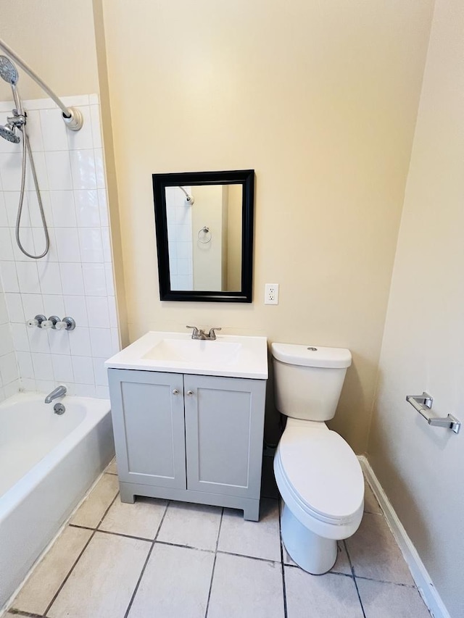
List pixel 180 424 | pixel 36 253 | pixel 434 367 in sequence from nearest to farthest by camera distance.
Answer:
pixel 434 367, pixel 180 424, pixel 36 253

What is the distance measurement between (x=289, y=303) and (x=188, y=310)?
62 cm

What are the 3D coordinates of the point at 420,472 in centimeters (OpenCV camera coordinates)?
(81, 70, 110)

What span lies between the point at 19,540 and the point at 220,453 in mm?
861

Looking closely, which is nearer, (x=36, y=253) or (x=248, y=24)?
(x=248, y=24)

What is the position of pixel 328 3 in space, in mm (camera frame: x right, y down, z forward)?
(438, -1391, 1164)

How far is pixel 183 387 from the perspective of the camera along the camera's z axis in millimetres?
1187

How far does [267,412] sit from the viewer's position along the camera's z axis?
1656mm

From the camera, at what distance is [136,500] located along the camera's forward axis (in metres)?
1.40

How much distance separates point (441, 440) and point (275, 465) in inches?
26.0

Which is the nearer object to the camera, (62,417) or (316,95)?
(316,95)

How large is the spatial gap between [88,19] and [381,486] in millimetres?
2850

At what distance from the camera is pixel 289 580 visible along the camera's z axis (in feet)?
3.45

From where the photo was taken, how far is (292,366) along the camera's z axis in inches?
54.1

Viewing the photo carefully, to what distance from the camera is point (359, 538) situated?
1.22 m

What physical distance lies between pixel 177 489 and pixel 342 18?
94.5 inches

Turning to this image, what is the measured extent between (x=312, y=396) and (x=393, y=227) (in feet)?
3.22

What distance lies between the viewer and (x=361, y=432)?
63.9 inches

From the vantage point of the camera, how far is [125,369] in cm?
121

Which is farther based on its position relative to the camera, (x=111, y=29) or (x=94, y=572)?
(x=111, y=29)

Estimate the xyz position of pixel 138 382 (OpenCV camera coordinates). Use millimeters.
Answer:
(-448, 353, 1219)

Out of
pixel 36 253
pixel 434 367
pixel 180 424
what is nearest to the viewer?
pixel 434 367

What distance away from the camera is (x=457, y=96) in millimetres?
977
